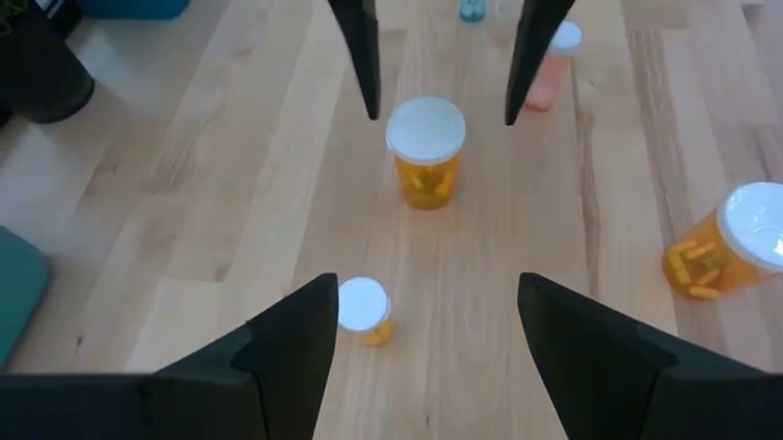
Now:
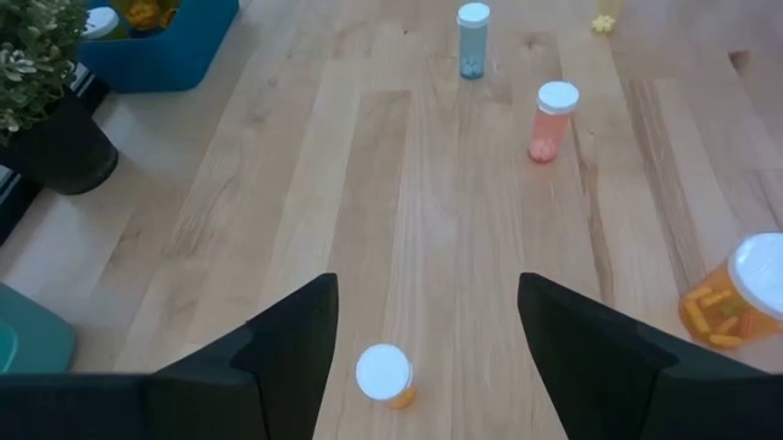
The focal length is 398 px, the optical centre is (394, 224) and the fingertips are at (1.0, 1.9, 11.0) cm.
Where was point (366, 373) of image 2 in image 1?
[345, 303]
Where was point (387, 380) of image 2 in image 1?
[365, 314]
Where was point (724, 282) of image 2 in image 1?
[710, 235]
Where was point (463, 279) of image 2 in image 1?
[448, 224]
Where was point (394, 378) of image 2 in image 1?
[372, 312]
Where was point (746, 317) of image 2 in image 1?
[728, 270]
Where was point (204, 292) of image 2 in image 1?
[185, 228]
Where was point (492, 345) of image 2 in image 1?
[473, 290]
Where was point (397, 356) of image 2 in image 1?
[376, 289]
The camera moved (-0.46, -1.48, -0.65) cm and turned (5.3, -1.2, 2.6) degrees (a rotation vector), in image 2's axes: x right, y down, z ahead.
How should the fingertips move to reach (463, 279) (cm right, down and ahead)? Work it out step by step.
In image 1: (448, 224)
Lens distortion: small
With the camera's turn undone = (448, 224) rotated by (-5.3, 1.2, -2.6) degrees = (458, 258)
Disparity in y = 258 - 279 = -21 px
Pixels from centre = 258 - 224 = 34 px
Depth = (focal length · move down - pixels from centre · move ahead) / disparity = (398 · (-1.48) - 34 · (-0.65)) / (-21) = (-589.04 - (-22.1)) / (-21) = -566.94 / (-21) = 27.0 cm
Right of the camera = (x - centre x) · depth / focal length = (463 - 394) · 27.0 / 398 = 4.7 cm
Down from the camera = (y - centre y) · depth / focal length = (279 - 224) · 27.0 / 398 = 3.7 cm
From the fingertips = (right, down, depth) - fingertips = (4.7, 3.7, 27.0) - (1.0, 1.9, 11.0) = (3.7, 1.8, 16.0) cm
Between the fingers? no
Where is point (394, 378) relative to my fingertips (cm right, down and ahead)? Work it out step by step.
In image 1: (372, 312)
Lens distortion: small
With the camera's turn undone = (372, 312) rotated by (-5.3, 1.2, -2.6) degrees = (385, 352)
Disparity in y = 352 - 378 = -26 px
Pixels from centre = 352 - 224 = 128 px
Depth = (focal length · move down - pixels from centre · move ahead) / disparity = (398 · (-1.48) - 128 · (-0.65)) / (-26) = (-589.04 - (-83.2)) / (-26) = -505.84 / (-26) = 19.5 cm
Right of the camera = (x - centre x) · depth / focal length = (394 - 394) · 19.5 / 398 = 0.0 cm
Down from the camera = (y - centre y) · depth / focal length = (378 - 224) · 19.5 / 398 = 7.5 cm
From the fingertips = (right, down, depth) - fingertips = (0.0, 7.5, 19.5) - (1.0, 1.9, 11.0) = (-1.0, 5.6, 8.5) cm
Between the fingers? no
